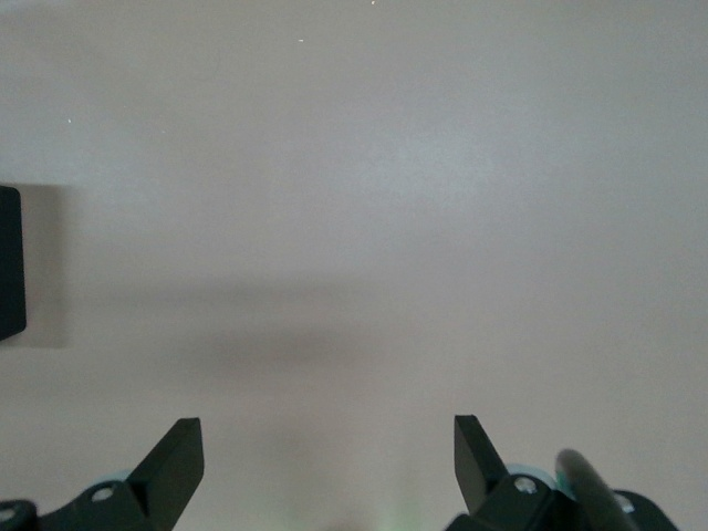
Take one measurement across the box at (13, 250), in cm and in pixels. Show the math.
Real size ≈ 22.4 cm
Endpoints: (13, 187), (13, 335)
Size in the image = 335 - 187 = 148 px
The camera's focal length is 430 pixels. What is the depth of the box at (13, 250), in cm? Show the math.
Depth = focal length · real size / size in the image = 430 · 22.4 / 148 = 65.1 cm
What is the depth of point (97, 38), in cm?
61.9
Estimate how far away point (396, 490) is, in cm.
69.1
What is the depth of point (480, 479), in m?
0.119
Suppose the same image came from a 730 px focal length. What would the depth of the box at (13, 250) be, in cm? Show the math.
Depth = focal length · real size / size in the image = 730 · 22.4 / 148 = 110.5 cm
